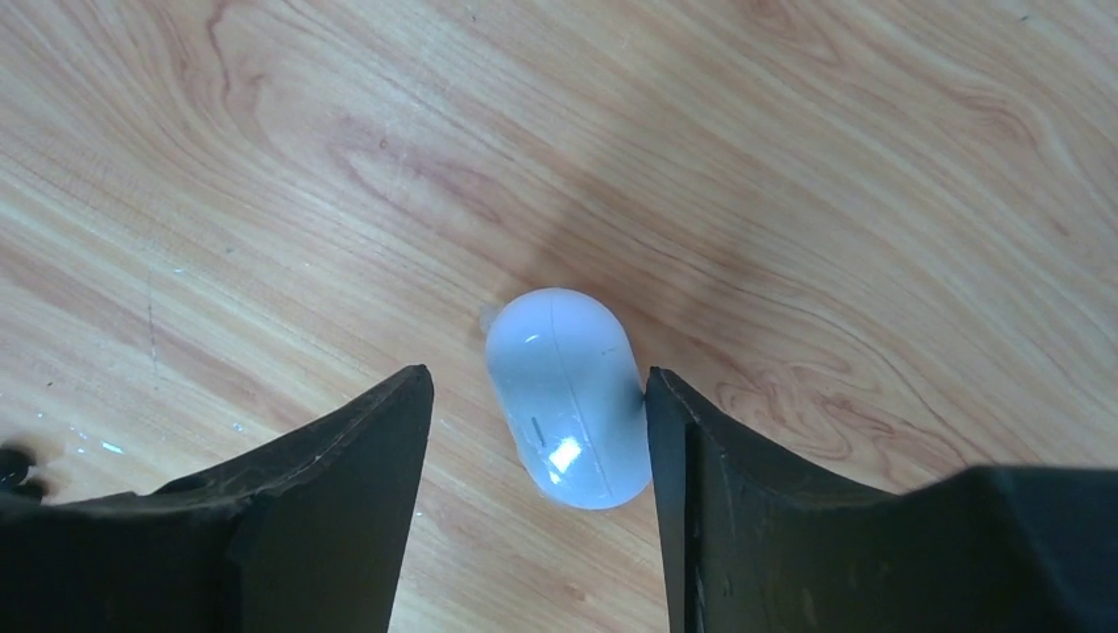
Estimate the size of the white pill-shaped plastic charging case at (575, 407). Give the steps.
Physical size ~ 6.2 cm
Edges: (535, 292), (611, 507)
Apparent size = sqrt((611 - 535)**2 + (507 - 292)**2) = 228 px
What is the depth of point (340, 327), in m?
0.174
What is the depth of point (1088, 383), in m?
0.153
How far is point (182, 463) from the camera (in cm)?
20.4
